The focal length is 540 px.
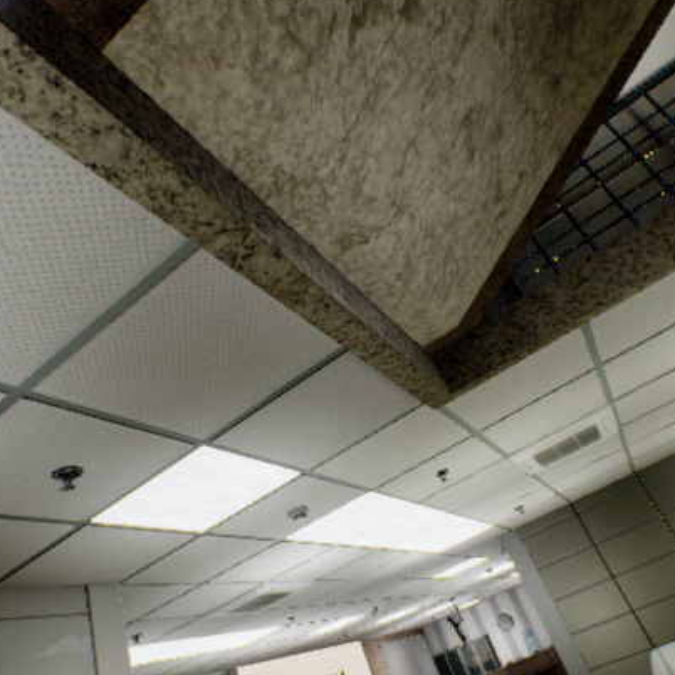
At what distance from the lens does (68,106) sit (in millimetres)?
1292

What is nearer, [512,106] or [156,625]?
[512,106]

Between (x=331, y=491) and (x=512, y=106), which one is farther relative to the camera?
(x=331, y=491)

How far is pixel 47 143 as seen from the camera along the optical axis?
56.1 inches

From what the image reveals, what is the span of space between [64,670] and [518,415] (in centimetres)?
376

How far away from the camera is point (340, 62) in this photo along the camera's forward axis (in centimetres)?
192

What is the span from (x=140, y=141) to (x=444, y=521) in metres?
5.82

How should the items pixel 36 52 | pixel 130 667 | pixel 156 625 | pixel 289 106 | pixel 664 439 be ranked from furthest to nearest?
pixel 664 439 → pixel 156 625 → pixel 130 667 → pixel 289 106 → pixel 36 52

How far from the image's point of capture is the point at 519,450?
490cm

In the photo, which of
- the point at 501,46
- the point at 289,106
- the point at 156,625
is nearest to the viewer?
the point at 289,106

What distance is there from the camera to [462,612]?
19078 mm

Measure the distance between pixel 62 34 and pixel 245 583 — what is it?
5.33 m

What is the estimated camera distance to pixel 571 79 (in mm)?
3027

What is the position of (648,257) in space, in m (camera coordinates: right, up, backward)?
(1.65, 0.41, -2.93)

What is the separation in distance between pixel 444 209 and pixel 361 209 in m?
0.58

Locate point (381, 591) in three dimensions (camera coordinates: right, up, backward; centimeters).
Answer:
(80, -456, -909)

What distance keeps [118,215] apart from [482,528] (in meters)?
7.07

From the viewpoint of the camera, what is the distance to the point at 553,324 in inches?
120

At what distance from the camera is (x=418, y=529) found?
6.16m

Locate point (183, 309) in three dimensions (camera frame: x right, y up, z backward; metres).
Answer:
(-0.57, 0.09, -2.03)

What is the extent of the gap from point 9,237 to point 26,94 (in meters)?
0.48

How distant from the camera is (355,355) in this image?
2672 millimetres

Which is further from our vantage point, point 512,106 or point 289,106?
point 512,106
